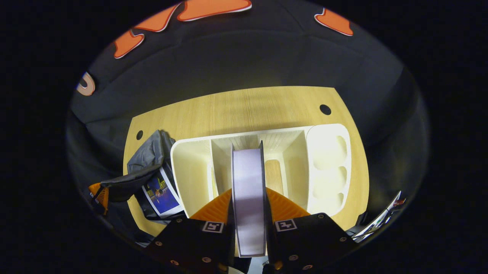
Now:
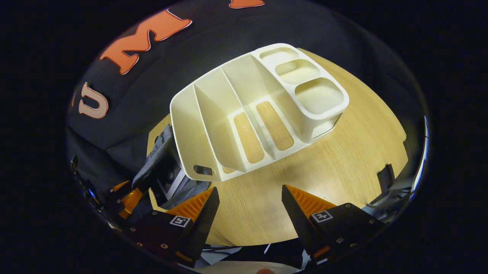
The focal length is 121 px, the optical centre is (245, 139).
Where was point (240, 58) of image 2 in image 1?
[290, 130]
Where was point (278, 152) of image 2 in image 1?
hidden
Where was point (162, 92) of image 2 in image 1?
[159, 85]
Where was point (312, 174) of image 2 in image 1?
hidden
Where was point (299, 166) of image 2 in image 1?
hidden
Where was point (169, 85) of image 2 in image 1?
[170, 80]
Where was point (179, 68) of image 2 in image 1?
[193, 65]
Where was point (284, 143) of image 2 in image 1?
hidden
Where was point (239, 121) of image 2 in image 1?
hidden
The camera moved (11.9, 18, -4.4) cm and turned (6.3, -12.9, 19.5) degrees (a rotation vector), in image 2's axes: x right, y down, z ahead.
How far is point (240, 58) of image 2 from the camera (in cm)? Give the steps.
In image 1: (290, 130)
Lens distortion: too large to triangulate
Estimated depth ~ 21.6 cm
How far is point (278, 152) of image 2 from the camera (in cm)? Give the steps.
In image 1: hidden, so can't triangulate
Estimated depth ~ 28.9 cm
